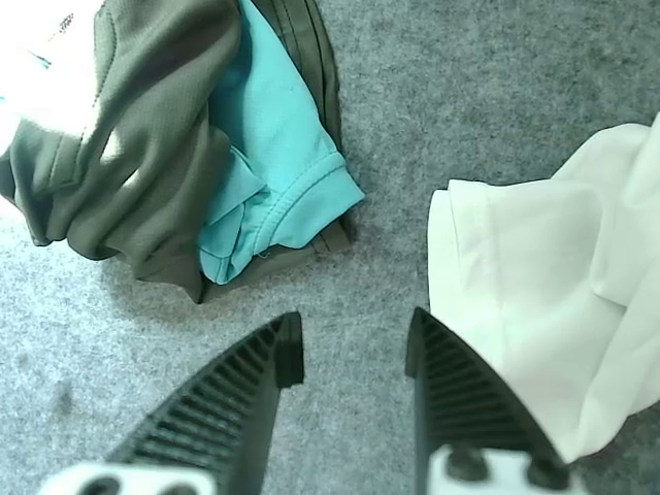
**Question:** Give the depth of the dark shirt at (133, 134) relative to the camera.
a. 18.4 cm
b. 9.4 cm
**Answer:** a. 18.4 cm

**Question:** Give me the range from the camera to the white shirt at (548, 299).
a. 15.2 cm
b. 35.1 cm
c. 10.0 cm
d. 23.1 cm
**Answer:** d. 23.1 cm

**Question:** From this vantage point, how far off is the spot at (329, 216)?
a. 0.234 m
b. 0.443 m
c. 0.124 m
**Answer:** a. 0.234 m

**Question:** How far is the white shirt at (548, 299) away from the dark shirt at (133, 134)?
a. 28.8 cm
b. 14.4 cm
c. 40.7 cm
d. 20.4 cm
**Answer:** d. 20.4 cm

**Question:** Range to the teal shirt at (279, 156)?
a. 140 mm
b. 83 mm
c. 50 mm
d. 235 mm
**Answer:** d. 235 mm

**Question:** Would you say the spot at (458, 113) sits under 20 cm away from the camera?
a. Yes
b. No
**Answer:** b. No

